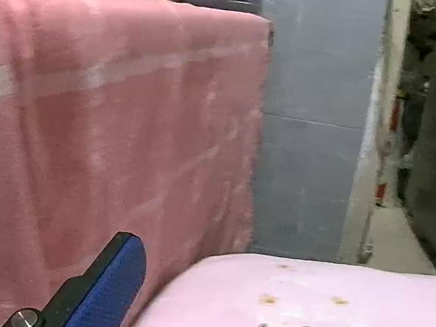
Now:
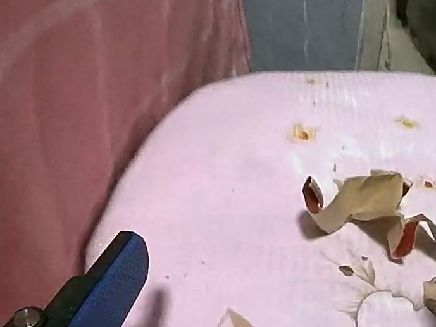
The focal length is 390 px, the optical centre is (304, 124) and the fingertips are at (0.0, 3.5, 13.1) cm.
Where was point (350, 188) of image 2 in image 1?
out of view
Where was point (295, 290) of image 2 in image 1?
out of view
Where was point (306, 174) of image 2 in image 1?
[264, 322]
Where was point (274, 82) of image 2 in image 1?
[257, 262]
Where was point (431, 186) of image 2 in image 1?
out of view
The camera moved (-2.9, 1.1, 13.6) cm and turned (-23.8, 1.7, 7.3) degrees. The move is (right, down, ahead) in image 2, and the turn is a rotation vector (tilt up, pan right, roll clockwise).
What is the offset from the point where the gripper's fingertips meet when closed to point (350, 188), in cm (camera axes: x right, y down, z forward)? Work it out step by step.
In image 1: out of view, so can't triangulate
Depth ~ 15.6 cm
Right of the camera = (x - centre x) * depth / focal length = (350 - 304) * 15.6 / 390 = 1.8 cm
Down from the camera = (y - centre y) * depth / focal length = (188 - 124) * 15.6 / 390 = 2.6 cm
From the fingertips = (right, down, depth) - fingertips = (1.8, 2.6, 15.6) - (0.0, 3.5, 13.1) = (1.8, -0.9, 2.5) cm
Would the fingertips close on that exact spot? no
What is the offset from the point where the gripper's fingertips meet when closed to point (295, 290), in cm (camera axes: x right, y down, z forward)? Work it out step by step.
In image 1: out of view, so can't triangulate
Depth ~ 14.0 cm
Right of the camera ~ -0.3 cm
Down from the camera ~ 6.4 cm
From the fingertips = (right, down, depth) - fingertips = (-0.3, 6.4, 14.0) - (0.0, 3.5, 13.1) = (-0.3, 2.9, 0.9) cm
Would the fingertips close on that exact spot? no
